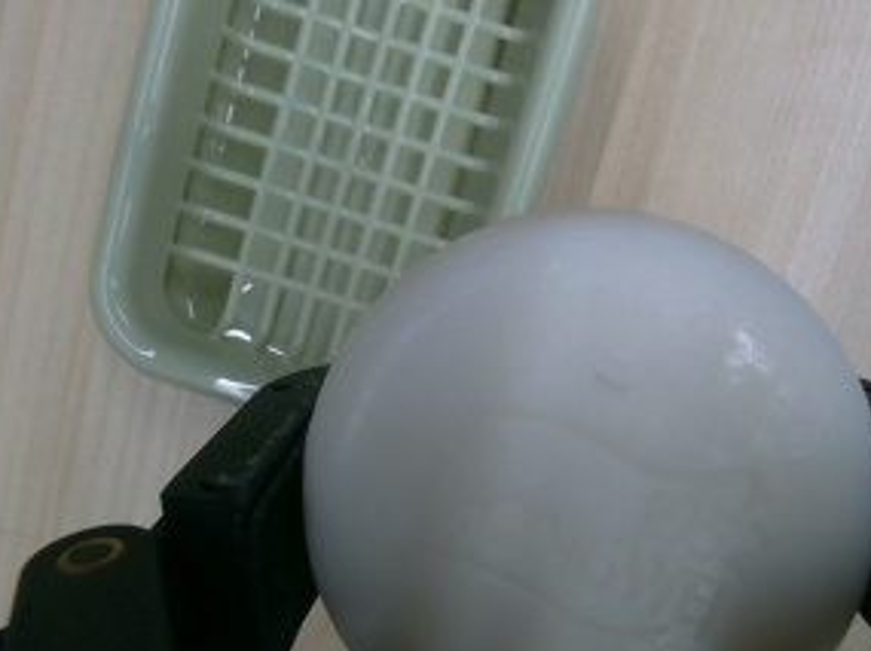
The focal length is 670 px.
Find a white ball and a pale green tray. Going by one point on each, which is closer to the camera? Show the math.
White ball: at (594, 459), depth ≈ 6.5 cm
Pale green tray: at (340, 126), depth ≈ 15.3 cm
Compare the depths: 6.5 < 15.3
Closer to the camera: white ball
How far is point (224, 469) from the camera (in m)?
0.070
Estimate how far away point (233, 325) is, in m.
0.155
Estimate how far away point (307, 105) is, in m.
0.152
